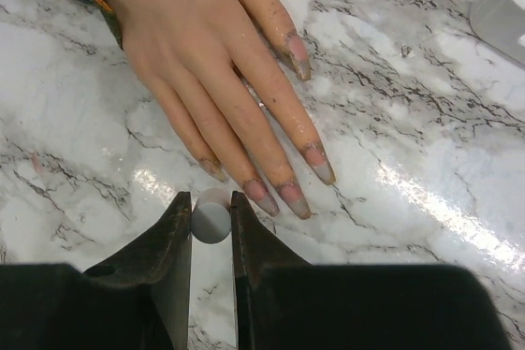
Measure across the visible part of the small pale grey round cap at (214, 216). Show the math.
Actual span ~ 1.2 cm
Edges: (192, 216), (229, 216)
Span in the image = 229 - 192 = 37 px
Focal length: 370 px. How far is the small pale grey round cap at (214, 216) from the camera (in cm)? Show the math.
Distance from the camera = focal length * actual span / span in the image = 370 * 1.2 / 37 = 12.0 cm
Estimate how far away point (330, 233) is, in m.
0.194
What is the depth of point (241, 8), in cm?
18.5
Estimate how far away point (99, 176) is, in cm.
22.7
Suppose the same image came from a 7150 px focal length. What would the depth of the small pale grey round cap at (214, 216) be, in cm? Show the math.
Distance from the camera = focal length * actual span / span in the image = 7150 * 1.2 / 37 = 231.9 cm
